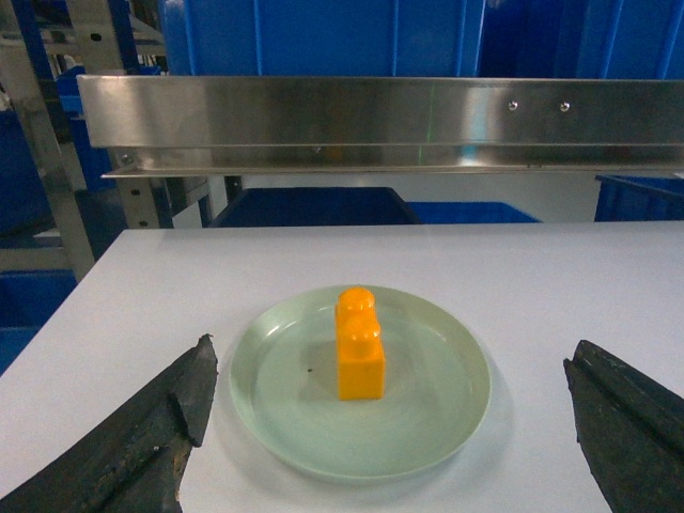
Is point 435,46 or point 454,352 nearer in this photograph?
point 454,352

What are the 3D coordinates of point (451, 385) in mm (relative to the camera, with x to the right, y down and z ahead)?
(72, 83, 305)

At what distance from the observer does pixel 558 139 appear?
0.476m

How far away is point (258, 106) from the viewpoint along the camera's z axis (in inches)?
16.87

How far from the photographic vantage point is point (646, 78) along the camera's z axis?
17.89 inches

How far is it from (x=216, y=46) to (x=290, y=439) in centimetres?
36.1

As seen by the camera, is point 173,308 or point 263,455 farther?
point 173,308

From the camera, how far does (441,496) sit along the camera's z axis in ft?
0.796

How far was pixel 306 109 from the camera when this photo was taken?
0.433 metres

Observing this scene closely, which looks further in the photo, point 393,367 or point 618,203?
point 618,203

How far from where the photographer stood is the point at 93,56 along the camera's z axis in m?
0.511

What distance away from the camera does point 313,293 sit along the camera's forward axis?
373 millimetres

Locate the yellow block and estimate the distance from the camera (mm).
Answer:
(360, 342), 273 mm

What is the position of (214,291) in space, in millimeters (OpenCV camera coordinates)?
(-131, 22, 416)

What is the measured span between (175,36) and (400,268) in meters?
0.314

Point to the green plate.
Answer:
(449, 418)

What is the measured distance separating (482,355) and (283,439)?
0.496 feet

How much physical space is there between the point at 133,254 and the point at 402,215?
0.486 metres

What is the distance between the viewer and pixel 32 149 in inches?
21.64
